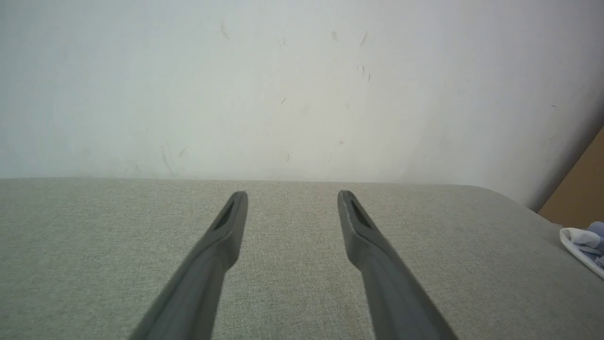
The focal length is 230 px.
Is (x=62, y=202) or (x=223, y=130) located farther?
(x=223, y=130)

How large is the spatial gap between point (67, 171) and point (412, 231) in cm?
63.9

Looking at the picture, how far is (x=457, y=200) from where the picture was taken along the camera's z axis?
396 mm

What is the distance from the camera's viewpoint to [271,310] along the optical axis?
186mm

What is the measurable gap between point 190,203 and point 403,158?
0.522 metres

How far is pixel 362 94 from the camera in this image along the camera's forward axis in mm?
505

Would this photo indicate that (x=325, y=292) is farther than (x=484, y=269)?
No

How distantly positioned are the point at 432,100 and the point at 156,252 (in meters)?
0.606

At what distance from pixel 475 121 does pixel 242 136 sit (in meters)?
0.599

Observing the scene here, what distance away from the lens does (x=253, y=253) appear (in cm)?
23.7

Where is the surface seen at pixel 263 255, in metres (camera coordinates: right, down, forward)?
(-0.037, 0.094, 0.236)

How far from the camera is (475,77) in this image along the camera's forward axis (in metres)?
0.542

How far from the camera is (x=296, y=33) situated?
42.4 centimetres

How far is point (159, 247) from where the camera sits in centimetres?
23.0

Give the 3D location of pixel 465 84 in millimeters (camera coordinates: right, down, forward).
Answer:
(396, -189, 545)

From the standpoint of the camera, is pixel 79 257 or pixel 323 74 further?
pixel 323 74

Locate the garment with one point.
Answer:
(583, 243)

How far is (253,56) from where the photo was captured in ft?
1.401
